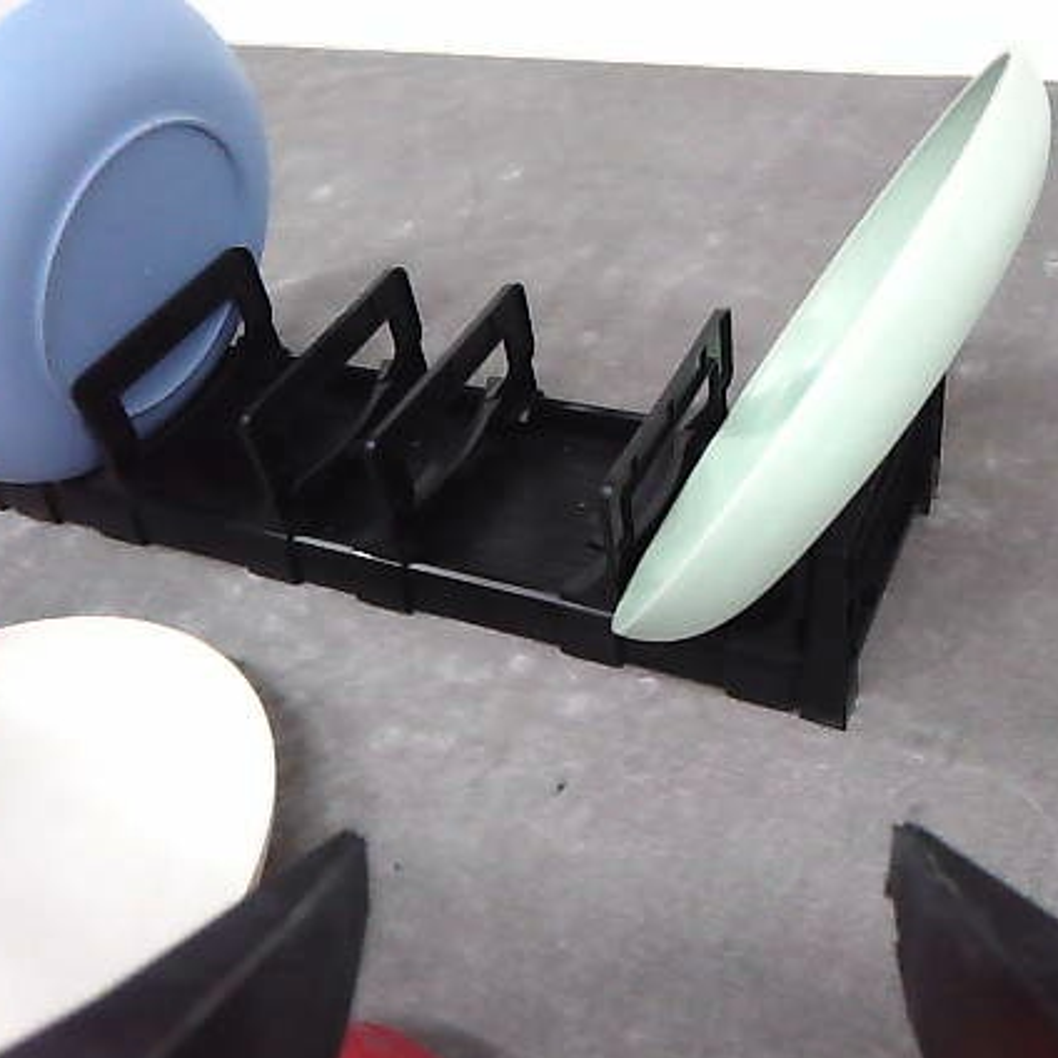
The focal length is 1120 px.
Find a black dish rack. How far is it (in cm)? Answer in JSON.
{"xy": [407, 485], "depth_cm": 39.6}
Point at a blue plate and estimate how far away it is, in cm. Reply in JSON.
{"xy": [86, 163], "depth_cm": 37.4}
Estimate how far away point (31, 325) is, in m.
0.389
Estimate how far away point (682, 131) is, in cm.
66.0
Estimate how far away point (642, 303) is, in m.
0.542
